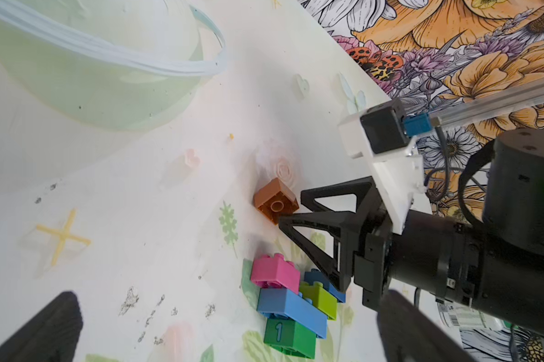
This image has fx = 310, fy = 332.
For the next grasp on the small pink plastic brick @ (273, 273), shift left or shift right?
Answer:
The small pink plastic brick @ (273, 273)? right.
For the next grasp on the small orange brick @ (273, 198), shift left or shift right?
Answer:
The small orange brick @ (273, 198)? right.
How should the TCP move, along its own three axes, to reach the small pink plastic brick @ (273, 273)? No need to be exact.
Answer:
Shift 4 centimetres to the right, 13 centimetres down and 13 centimetres forward.
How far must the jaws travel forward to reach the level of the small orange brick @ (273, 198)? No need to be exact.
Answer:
Roughly 19 centimetres.
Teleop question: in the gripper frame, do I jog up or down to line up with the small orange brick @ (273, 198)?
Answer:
In the gripper frame, pointing straight at the small orange brick @ (273, 198) requires the gripper to move down.
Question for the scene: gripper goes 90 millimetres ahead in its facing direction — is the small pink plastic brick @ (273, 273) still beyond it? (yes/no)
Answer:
Yes
